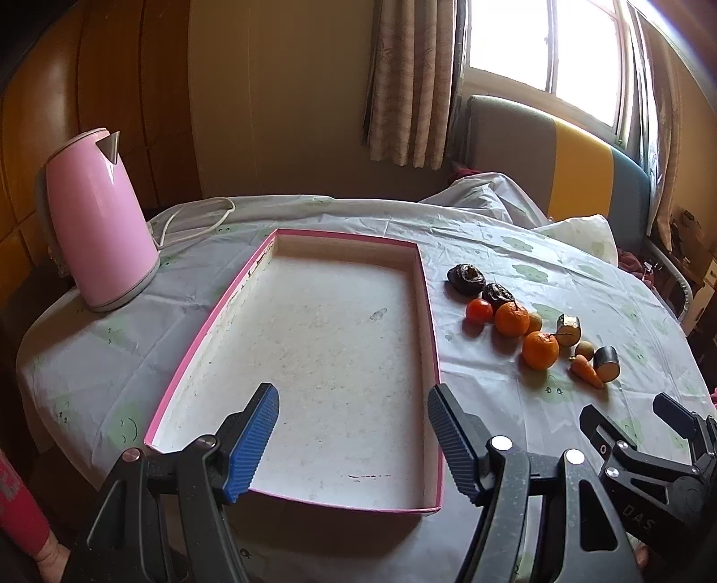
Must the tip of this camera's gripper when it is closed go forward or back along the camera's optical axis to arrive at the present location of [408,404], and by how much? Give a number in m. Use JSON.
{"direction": "forward", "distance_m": 0.070}

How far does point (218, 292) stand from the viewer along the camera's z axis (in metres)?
0.294

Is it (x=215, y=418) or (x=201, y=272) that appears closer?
(x=215, y=418)

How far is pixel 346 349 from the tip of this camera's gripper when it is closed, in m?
0.108

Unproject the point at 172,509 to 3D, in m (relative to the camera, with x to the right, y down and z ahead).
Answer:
(-0.126, 0.138, 0.125)

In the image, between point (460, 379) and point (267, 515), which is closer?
point (267, 515)

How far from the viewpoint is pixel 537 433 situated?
0.580ft

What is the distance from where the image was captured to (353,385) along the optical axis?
212 mm

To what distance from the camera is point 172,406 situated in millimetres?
160

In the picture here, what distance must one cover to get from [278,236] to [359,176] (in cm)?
104.9

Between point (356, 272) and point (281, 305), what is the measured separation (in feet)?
0.330

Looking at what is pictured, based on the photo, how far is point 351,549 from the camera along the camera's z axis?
0.122 m

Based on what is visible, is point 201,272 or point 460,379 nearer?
point 460,379

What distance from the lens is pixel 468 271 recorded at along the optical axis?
31.1cm

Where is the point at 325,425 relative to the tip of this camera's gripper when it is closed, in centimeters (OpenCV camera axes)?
(-1.9, 4.5, 5.4)

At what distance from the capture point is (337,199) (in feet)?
1.504

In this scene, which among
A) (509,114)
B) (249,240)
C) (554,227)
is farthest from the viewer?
(509,114)

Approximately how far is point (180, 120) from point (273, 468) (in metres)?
1.734

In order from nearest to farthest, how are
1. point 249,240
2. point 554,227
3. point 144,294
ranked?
1. point 144,294
2. point 249,240
3. point 554,227

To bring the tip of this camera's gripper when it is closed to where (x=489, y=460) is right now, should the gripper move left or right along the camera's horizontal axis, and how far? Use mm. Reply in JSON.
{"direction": "right", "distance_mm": 42}

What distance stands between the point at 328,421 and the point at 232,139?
62.59 inches

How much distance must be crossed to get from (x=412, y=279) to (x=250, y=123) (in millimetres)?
1394

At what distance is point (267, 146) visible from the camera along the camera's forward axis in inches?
47.42

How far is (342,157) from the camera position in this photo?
1.175 meters

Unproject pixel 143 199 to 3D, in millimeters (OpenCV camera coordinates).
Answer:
(-1028, -563, 983)

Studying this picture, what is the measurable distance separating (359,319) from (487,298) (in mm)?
151

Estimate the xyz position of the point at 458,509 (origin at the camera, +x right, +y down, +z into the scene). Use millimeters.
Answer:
(71, 130, 139)
